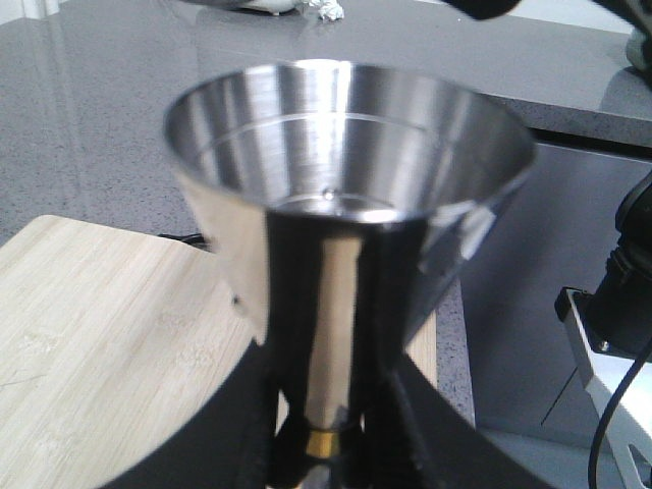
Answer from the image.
camera to the spot at pixel (147, 393) distance pls
No need to be exact. Say it as you would aloud. Answer: Two hundred fifty millimetres
How far is the spot at pixel (457, 387) from me, looking through this camera? No need to be exact. Say it as you would aloud. Answer: Three hundred four millimetres
Estimate depth: the spot at pixel (26, 68). No need to be exact. Say it as you would aloud. Answer: Five hundred ninety-seven millimetres
